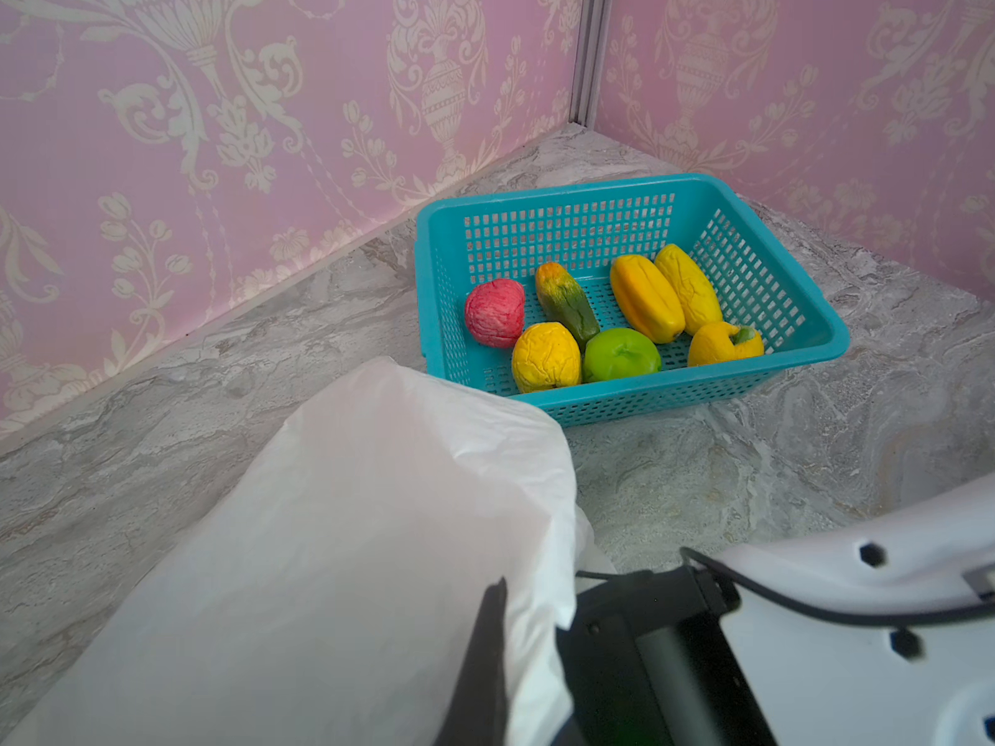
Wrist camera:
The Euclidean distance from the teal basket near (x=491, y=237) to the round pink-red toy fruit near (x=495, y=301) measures 9.8 centimetres.
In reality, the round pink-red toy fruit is 6.1 centimetres wide.
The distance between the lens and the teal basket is 48.4 centimetres.
